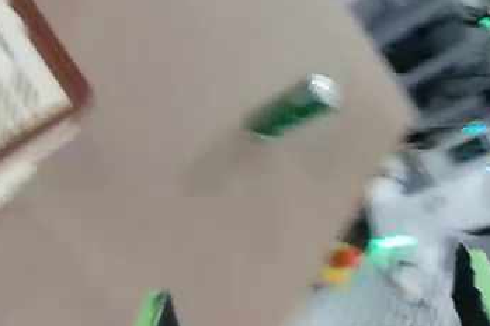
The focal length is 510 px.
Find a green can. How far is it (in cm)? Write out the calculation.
Pixel: (294, 106)
Endpoints: (284, 90), (300, 123)
Apparent span = √((300 − 284)² + (123 − 90)²) = 37 px
Physical span ≈ 4.9 cm
Distance = focal length × physical span / apparent span = 510 × 4.9 / 37 = 67.5 cm
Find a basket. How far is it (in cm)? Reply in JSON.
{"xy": [2, 18], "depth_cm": 32.4}
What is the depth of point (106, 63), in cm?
59.3
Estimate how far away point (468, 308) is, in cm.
12.1
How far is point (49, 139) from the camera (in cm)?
31.0
